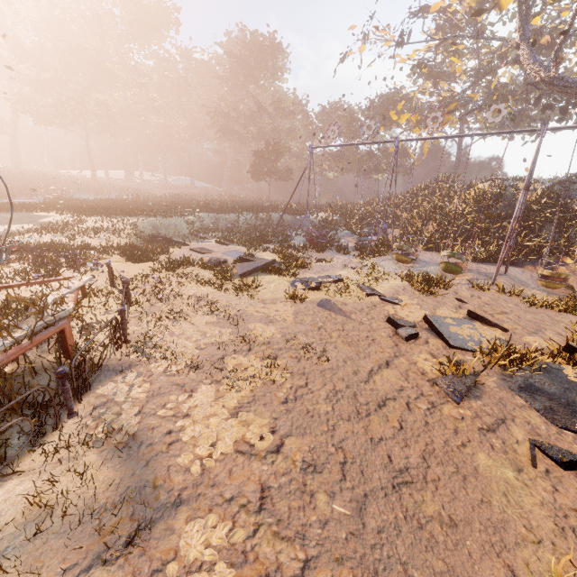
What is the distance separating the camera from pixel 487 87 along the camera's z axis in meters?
36.3

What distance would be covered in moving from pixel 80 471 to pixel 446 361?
646cm

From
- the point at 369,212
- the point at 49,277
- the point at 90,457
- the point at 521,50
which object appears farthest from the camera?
the point at 369,212

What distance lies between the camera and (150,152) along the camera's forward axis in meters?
77.9

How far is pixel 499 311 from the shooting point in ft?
30.5

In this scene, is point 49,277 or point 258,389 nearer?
point 258,389

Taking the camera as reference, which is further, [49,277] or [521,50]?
[521,50]

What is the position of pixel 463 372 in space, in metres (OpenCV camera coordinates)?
(3.34, 1.61, 5.50)

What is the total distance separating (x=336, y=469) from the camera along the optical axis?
347 cm

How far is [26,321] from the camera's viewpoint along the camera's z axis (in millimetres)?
4785

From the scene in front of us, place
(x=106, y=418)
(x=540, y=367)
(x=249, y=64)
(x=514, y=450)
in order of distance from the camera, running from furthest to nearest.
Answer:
(x=249, y=64), (x=540, y=367), (x=514, y=450), (x=106, y=418)

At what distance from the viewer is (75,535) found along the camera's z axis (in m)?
2.62

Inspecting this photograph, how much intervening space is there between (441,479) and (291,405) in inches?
83.6

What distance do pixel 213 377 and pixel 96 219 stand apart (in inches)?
682

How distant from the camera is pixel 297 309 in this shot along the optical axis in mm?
8648

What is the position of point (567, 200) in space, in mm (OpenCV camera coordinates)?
(16110, -5075, 16656)

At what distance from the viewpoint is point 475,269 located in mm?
15320

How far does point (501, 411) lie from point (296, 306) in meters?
5.46

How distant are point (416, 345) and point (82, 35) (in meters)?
70.4

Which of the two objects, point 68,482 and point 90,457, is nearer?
point 68,482

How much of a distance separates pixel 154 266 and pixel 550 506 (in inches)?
464

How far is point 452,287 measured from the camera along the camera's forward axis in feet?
38.0

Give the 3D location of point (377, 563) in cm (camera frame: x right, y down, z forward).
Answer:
(83, 255, 268)
